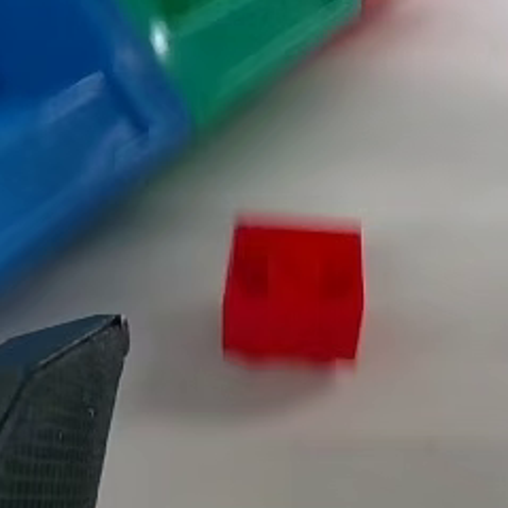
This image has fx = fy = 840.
Operator: Is the breadth of the red block located at (x=294, y=281) smaller than 4.6 centimeters? Return JSON.
Robot: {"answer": true}
Operator: Find the depth of the red block located at (x=294, y=281). Report lengths in centimeters. Return JSON.
Robot: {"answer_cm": 18.9}
